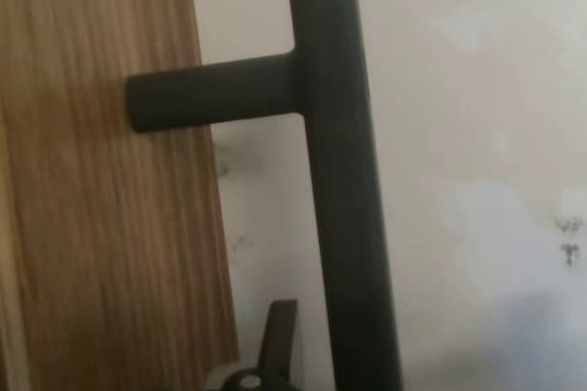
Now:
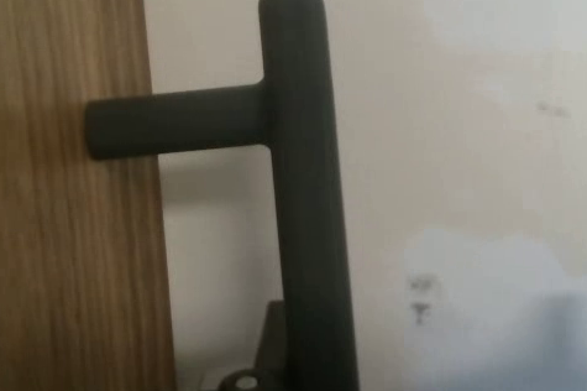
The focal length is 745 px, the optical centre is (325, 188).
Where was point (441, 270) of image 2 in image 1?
out of view
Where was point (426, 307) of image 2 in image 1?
[575, 248]
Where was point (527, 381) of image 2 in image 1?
out of view
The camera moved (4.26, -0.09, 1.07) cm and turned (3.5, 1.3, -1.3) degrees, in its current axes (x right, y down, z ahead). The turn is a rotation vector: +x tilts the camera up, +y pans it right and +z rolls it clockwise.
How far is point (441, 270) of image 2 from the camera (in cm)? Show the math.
In image 1: out of view, so can't triangulate
Estimated depth ≈ 22.9 cm
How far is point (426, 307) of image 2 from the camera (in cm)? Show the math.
In image 1: (575, 248)
Lens distortion: small
Without the rotation = (575, 248) rotated by (-3.5, -1.3, 1.3) degrees = (556, 299)
Parallax in x = 556 - 426 = 130 px
Pixels from centre = 556 - 325 = 231 px
Depth = (focal length * move right - pixels from centre * move ahead) / parallax = (745 * 4.26 - 231 * 1.07) / 130 = (3173.7 - 247.17) / 130 = 2926.53 / 130 = 22.5 cm
